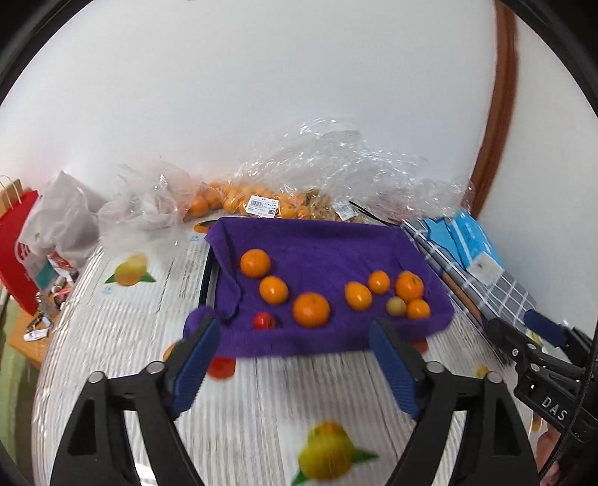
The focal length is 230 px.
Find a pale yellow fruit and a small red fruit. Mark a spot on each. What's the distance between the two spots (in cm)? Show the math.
Pale yellow fruit: at (397, 307), depth ≈ 27.5 cm
Small red fruit: at (264, 321), depth ≈ 23.4 cm
Gap in the image plane ≈ 16.6 cm
Depth gap = 27.5 - 23.4 = 4.1 cm
Distance = sqrt(gap in the image plane^2 + depth gap^2) = sqrt(16.6^2 + 4.1^2) = 17.1 cm
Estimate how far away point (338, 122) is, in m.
0.431
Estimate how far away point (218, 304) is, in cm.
26.1
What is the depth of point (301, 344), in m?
0.223
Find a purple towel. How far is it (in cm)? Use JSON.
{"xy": [328, 239], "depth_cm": 39.0}
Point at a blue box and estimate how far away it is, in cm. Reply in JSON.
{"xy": [472, 242], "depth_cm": 34.9}
